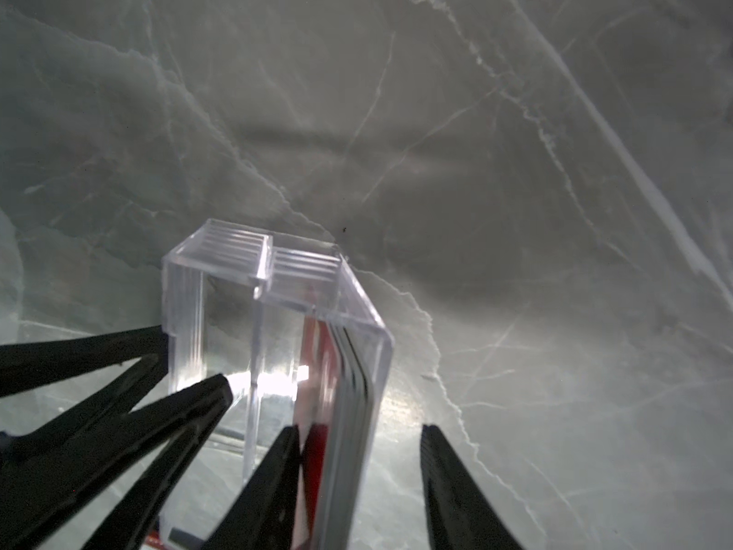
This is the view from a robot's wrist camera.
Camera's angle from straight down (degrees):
16
